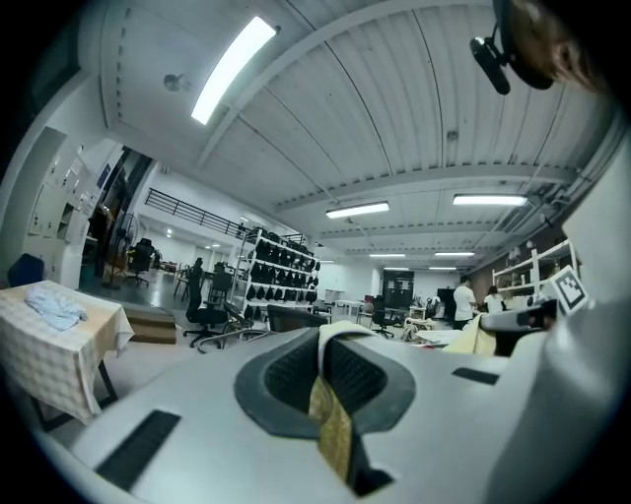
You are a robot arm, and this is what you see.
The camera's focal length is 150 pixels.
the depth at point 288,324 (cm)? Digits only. 106.1
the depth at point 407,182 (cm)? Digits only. 183.9
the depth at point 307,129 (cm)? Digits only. 151.1
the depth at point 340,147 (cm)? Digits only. 172.0
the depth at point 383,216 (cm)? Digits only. 330.0
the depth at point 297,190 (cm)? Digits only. 285.5
